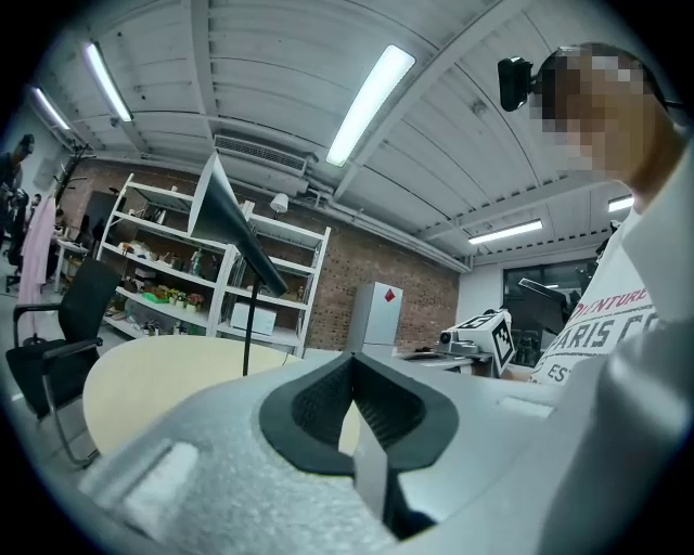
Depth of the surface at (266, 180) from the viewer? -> 1.99 meters.
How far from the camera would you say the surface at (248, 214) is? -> I'd estimate 1.57 meters.
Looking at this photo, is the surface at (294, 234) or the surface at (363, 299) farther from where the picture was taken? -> The surface at (363, 299), by depth.
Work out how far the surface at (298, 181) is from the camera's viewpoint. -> 1.96 meters from the camera.
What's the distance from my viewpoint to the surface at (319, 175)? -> Estimated at 2.17 meters.
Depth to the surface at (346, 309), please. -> Looks like 2.61 meters.
